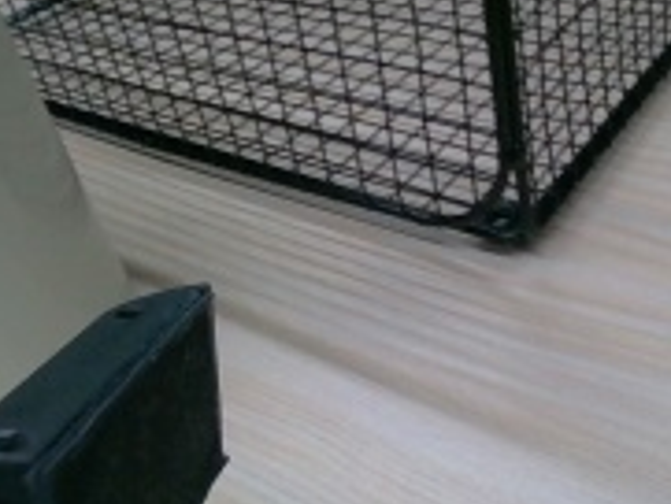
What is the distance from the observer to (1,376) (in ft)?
0.646

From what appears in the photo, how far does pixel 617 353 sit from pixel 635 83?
0.122 m

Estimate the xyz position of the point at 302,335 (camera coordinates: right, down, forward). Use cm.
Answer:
(-0.8, 2.3, 22.3)

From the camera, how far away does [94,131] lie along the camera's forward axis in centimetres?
33.8

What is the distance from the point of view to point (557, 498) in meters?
0.168

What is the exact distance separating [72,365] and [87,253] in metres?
0.141

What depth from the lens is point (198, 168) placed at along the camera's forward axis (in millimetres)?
301

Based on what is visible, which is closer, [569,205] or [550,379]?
[550,379]

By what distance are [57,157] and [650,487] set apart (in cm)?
15.7

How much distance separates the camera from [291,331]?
225 millimetres

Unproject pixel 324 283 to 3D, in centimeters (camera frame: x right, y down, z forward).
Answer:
(-0.2, 0.9, 23.8)

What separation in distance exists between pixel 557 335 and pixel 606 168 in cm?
7.7

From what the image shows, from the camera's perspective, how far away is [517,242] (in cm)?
23.1

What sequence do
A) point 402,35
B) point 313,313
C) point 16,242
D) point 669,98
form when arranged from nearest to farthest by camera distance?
1. point 16,242
2. point 313,313
3. point 669,98
4. point 402,35

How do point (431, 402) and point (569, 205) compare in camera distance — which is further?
point (569, 205)

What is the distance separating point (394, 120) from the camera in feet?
0.975

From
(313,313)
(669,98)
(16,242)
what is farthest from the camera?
(669,98)

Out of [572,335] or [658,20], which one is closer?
[572,335]

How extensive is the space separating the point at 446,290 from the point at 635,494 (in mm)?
81

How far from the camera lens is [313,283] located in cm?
23.9

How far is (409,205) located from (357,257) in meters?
0.022

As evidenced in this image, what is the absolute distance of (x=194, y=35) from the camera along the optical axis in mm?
397

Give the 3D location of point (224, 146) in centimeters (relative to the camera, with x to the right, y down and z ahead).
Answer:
(-3.9, -3.9, 30.7)
